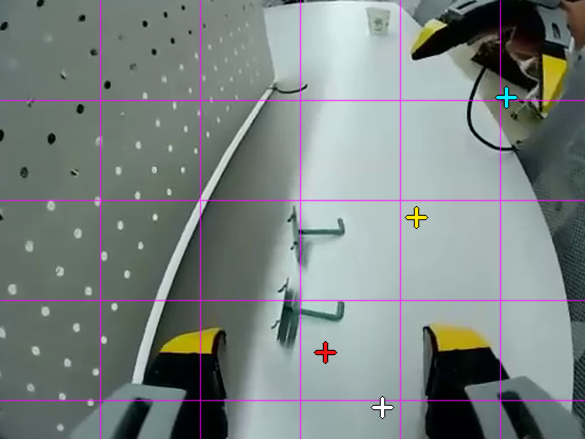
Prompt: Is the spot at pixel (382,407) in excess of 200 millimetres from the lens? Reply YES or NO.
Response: NO

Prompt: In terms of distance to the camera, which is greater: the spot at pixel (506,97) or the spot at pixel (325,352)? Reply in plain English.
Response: I'd go with the spot at pixel (506,97).

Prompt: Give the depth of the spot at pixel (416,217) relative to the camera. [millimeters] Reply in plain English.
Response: I'd say 203 millimetres.

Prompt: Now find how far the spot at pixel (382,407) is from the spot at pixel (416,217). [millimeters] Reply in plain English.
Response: It comes to 156 millimetres.

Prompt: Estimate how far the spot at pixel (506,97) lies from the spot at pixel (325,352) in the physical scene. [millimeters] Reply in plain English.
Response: I get 2772 millimetres.

